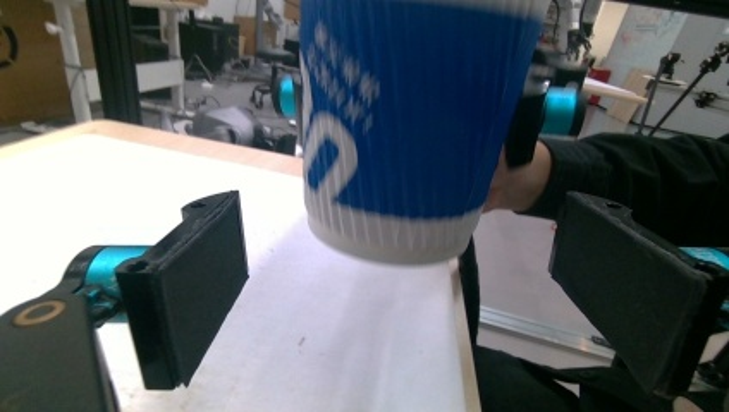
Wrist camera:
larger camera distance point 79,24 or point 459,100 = point 79,24
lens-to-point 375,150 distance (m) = 0.095
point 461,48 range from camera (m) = 0.081
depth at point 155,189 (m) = 0.415
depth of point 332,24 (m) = 0.085
